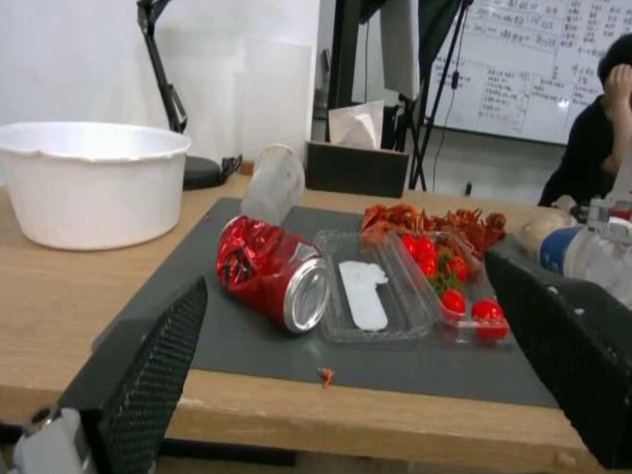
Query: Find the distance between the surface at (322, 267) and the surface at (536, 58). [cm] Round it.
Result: 289
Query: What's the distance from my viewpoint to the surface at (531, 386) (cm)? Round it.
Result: 29
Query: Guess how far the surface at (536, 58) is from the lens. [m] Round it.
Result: 2.47
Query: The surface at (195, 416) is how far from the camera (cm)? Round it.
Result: 23
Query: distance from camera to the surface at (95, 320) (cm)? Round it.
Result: 30
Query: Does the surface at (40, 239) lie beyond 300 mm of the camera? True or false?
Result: true
